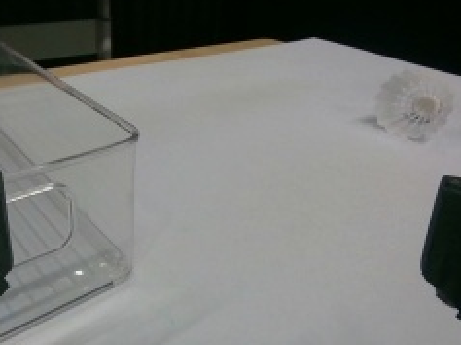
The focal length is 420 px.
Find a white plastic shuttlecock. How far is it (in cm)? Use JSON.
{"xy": [415, 96], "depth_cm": 39.4}
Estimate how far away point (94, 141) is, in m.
0.21
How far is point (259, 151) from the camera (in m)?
0.34
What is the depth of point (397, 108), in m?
0.40
